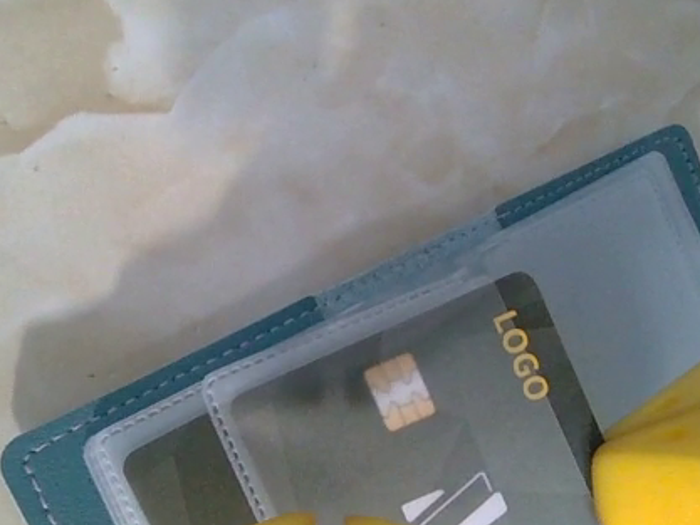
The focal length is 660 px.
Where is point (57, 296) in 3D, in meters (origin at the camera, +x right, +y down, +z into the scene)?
(-0.049, 0.006, 0.109)

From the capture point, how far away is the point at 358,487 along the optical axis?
0.349ft

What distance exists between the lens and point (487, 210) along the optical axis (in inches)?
5.61

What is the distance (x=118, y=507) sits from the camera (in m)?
0.102

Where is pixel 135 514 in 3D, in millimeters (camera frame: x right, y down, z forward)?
(-35, 41, 102)

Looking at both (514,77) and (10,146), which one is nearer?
(10,146)

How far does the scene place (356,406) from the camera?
0.110m

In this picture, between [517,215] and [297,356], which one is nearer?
[297,356]

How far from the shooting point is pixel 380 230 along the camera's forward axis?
5.24 inches

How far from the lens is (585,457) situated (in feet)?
0.356

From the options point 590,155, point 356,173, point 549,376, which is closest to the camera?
point 549,376

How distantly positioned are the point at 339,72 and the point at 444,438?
74 millimetres

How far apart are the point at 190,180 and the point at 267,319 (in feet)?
0.095

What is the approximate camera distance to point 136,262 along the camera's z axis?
4.53 inches

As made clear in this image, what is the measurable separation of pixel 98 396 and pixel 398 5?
3.89 inches

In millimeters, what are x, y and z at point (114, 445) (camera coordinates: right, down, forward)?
(-38, 29, 103)

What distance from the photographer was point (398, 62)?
0.461 feet

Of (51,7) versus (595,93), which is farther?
(595,93)

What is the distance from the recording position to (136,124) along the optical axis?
0.119 metres

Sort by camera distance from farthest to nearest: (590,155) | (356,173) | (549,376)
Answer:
1. (590,155)
2. (356,173)
3. (549,376)

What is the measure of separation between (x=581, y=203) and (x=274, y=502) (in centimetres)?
9.1

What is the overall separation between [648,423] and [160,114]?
99mm
